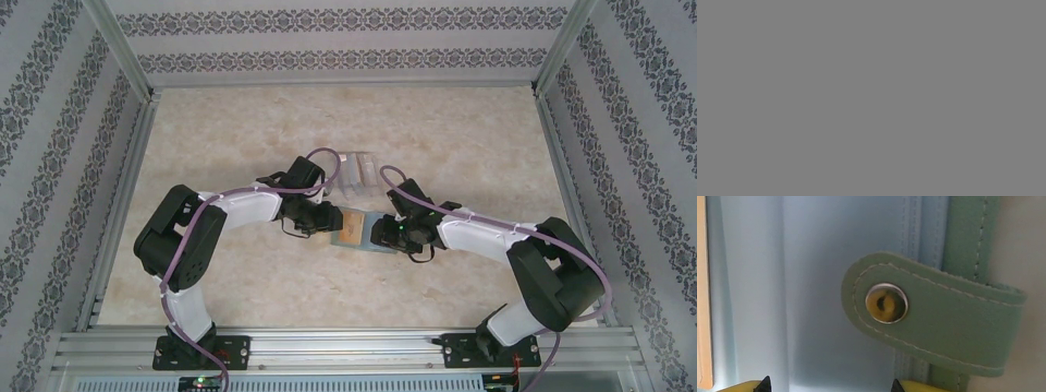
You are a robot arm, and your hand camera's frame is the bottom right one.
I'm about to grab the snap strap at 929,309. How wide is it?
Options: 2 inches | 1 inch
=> 1 inch
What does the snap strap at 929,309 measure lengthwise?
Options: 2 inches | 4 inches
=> 2 inches
